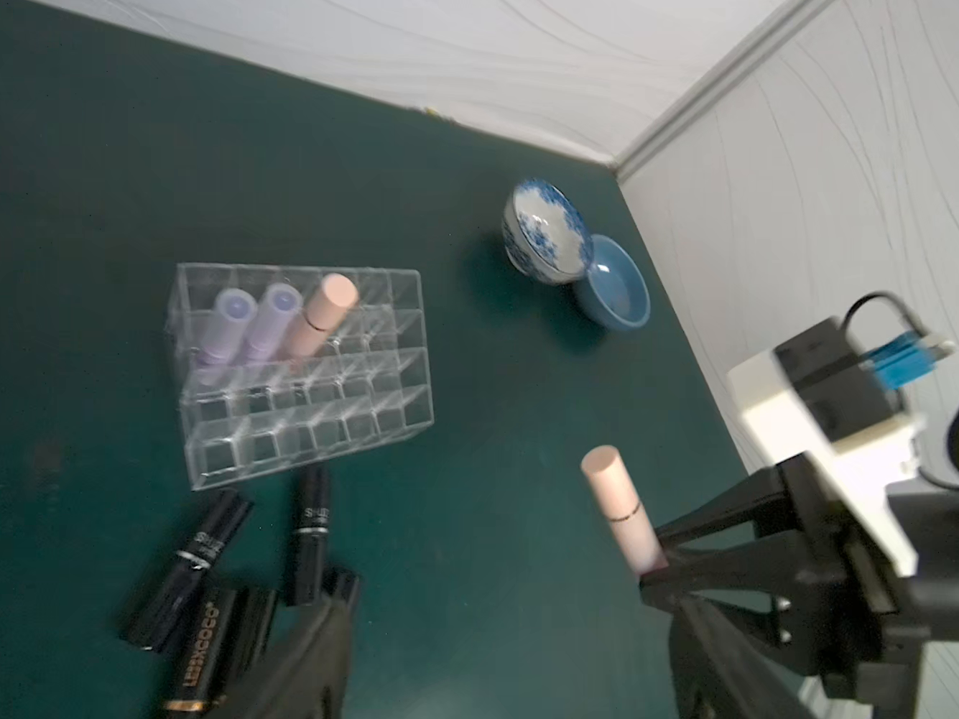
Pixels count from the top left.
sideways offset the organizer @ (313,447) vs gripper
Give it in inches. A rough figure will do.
left 5 in
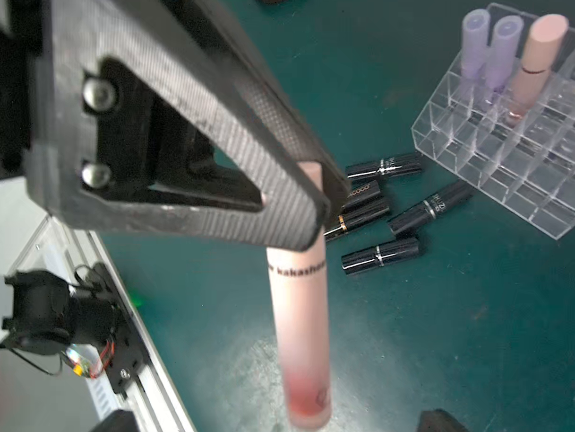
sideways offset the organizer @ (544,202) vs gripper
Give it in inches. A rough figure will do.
right 9 in
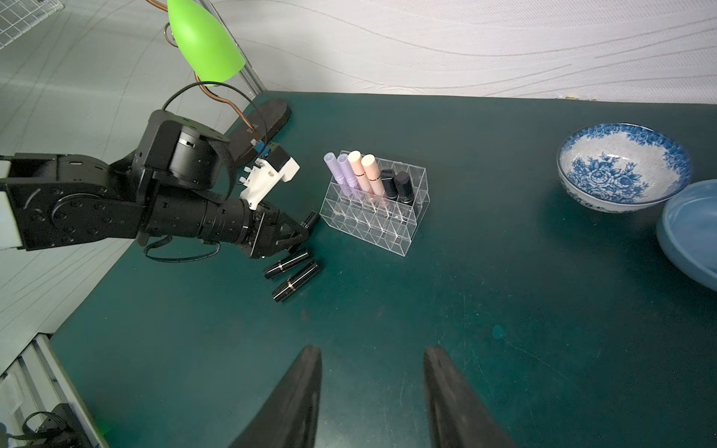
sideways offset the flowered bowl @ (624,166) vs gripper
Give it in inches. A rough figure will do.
right 13 in
